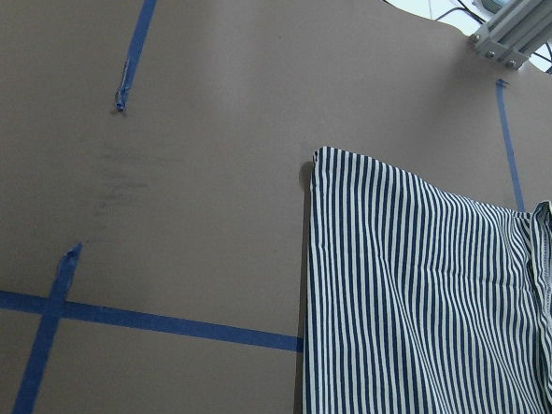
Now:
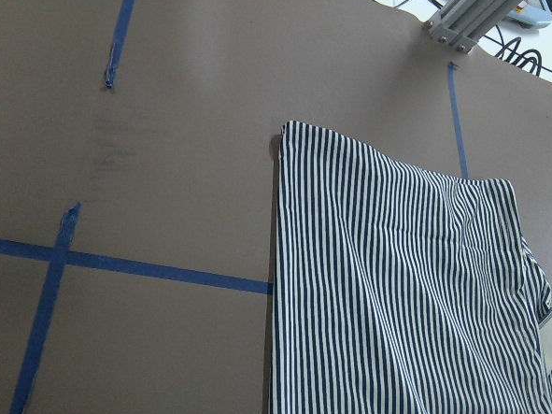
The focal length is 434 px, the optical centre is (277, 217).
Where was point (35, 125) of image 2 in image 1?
[35, 154]
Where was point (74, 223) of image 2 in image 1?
[73, 269]
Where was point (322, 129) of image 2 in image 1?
[361, 156]
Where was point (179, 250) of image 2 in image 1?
[195, 300]
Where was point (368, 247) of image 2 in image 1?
[414, 293]
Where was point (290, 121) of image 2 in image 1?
[323, 148]
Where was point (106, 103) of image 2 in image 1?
[117, 128]
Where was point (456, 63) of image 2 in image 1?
[505, 80]
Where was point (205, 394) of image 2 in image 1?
out of view
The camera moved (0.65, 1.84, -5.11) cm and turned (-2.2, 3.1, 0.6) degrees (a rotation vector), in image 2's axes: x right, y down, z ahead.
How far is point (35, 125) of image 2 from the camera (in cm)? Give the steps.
Match in image 1: (35, 154)
Lens distortion: small
Without the rotation = (35, 154) rotated by (2.2, -3.1, -0.6) degrees = (1, 137)
Shift in x = 1 - 35 = -34 px
Pixels from centre = 1 - 277 = -276 px
Depth = (focal length · move right - pixels from centre · move ahead) / shift = (434 · 0.65 - (-276) · (-5.11)) / (-34) = (282.1 - 1410.36) / (-34) = -1128.26 / (-34) = 33.2 cm
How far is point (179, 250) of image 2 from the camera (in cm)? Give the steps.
Match in image 1: (195, 300)
Lens distortion: small
Without the rotation = (195, 300) rotated by (2.2, -3.1, -0.6) degrees = (172, 285)
Shift in y = 285 - 250 = 35 px
Pixels from centre = 285 - 217 = 68 px
Depth = (focal length · move down - pixels from centre · move ahead) / shift = (434 · 1.84 - 68 · (-5.11)) / 35 = (798.56 - (-347.48)) / 35 = 1146.04 / 35 = 32.7 cm
